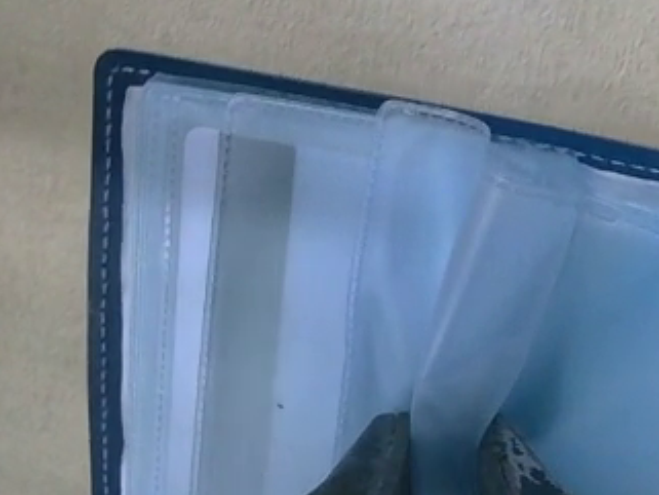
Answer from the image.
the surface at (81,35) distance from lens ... 16.7 cm
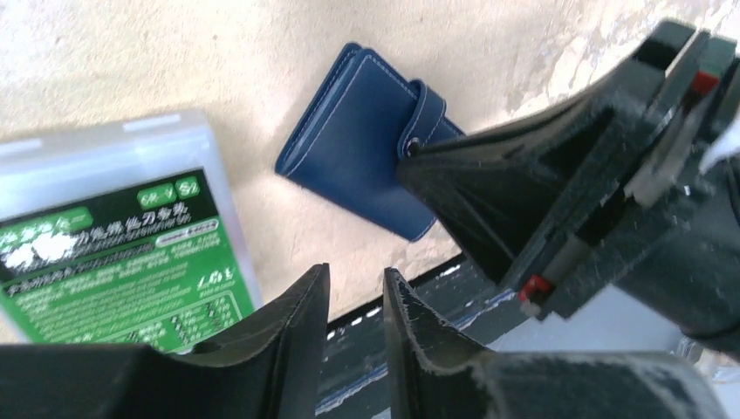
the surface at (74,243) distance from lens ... 12.8 cm
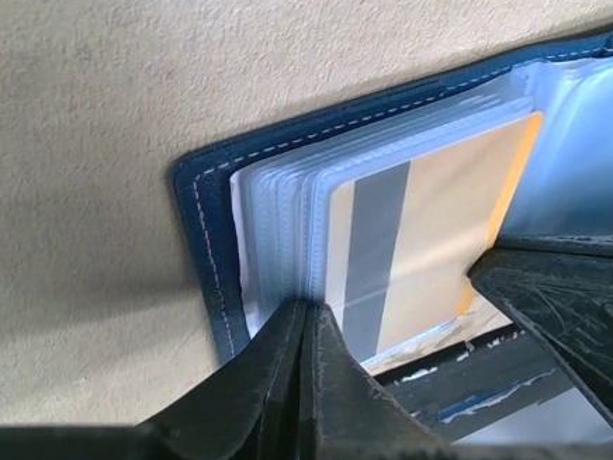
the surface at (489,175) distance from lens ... 14.1 cm
